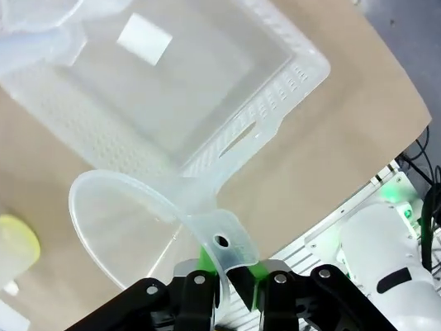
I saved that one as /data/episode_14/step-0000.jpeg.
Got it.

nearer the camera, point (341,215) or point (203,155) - Point (203,155)
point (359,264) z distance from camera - 0.459 m
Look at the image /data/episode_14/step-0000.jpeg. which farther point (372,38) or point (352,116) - Point (352,116)
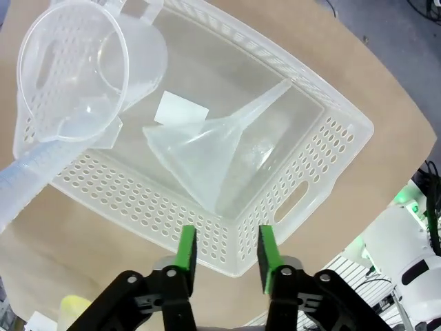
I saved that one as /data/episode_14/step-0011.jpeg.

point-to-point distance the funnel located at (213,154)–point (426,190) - 0.518 m
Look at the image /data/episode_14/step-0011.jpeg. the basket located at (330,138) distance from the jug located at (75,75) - 0.280 m
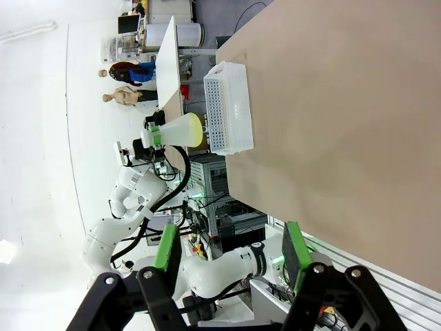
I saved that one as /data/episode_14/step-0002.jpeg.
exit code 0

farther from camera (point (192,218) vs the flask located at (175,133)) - Point (192,218)
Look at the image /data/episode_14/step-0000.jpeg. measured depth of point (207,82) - 0.307 m
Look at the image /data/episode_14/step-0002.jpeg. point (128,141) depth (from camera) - 3.770 m
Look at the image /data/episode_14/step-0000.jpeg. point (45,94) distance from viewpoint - 0.293 m
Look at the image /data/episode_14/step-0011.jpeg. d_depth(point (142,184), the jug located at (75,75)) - 0.059 m
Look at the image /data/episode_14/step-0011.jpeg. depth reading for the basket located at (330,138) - 0.228 m
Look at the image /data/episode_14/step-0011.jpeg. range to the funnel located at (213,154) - 0.281 m
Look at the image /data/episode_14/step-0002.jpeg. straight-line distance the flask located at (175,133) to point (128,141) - 3.368 m
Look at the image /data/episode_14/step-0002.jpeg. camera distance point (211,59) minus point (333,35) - 1.747 m
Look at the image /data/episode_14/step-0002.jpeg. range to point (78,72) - 3.306 m
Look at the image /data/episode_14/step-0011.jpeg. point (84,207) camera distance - 0.327 m
